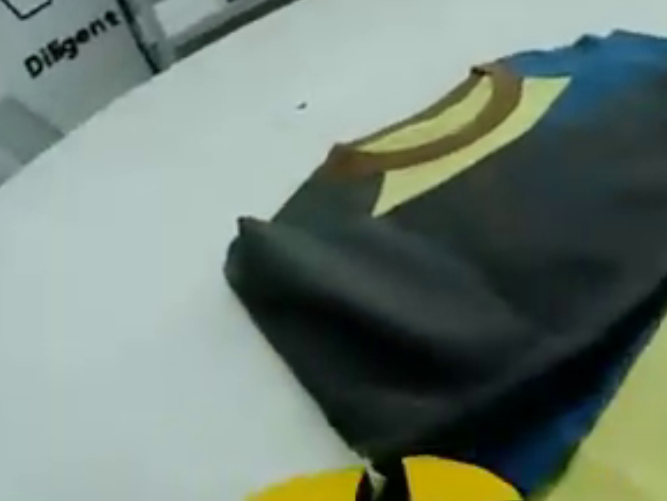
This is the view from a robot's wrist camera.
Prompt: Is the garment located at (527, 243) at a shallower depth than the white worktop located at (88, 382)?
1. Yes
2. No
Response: 1. Yes

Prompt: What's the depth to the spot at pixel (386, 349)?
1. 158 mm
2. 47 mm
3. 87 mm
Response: 1. 158 mm

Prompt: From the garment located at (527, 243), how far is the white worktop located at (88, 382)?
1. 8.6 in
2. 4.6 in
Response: 1. 8.6 in

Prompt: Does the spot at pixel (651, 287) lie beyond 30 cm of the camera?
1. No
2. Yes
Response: 1. No

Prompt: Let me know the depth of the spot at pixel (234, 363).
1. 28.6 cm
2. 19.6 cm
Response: 2. 19.6 cm

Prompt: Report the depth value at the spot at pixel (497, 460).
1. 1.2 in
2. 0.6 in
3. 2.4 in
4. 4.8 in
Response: 4. 4.8 in

